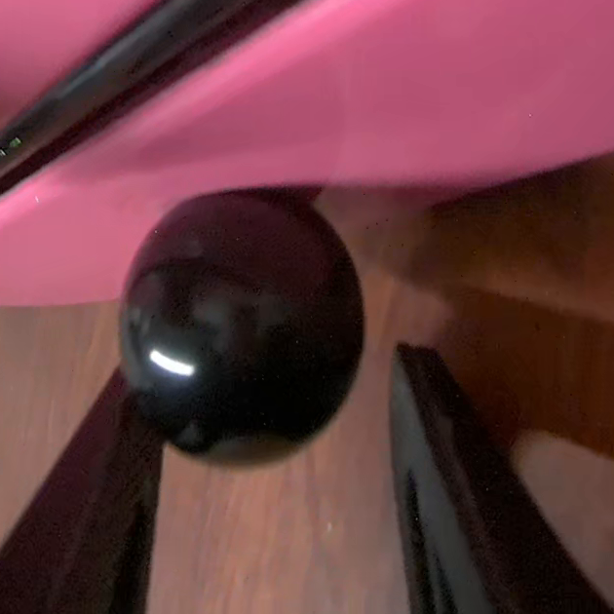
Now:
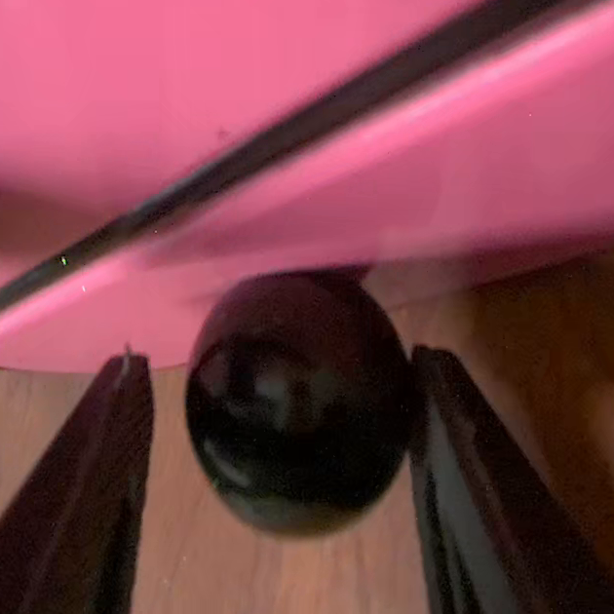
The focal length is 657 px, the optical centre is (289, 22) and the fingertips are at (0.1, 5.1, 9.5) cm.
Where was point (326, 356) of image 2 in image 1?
[272, 279]
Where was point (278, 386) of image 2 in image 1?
[219, 310]
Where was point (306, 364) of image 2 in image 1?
[251, 287]
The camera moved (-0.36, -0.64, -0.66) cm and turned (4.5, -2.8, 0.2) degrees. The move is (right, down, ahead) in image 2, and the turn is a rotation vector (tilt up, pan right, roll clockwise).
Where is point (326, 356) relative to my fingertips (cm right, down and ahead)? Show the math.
In image 1: (272, 279)
Lens distortion: small, but non-square pixels can throw off triangulation
Depth by eye ~ 8.0 cm
Right of the camera ~ 0.4 cm
Down from the camera ~ 3.8 cm
From the fingertips = (right, down, depth) - fingertips = (0.4, 3.8, 8.0) - (0.1, 5.1, 9.5) = (0.3, -1.3, -1.5) cm
Is that point where the fingertips would close? no
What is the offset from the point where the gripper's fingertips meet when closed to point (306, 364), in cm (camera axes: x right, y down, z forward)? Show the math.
In image 1: (251, 287)
Lens distortion: small, but non-square pixels can throw off triangulation
Depth by eye ~ 7.9 cm
Right of the camera ~ 0.2 cm
Down from the camera ~ 3.8 cm
From the fingertips = (right, down, depth) - fingertips = (0.2, 3.8, 7.9) - (0.1, 5.1, 9.5) = (0.1, -1.3, -1.6) cm
Is that point where the fingertips would close? no
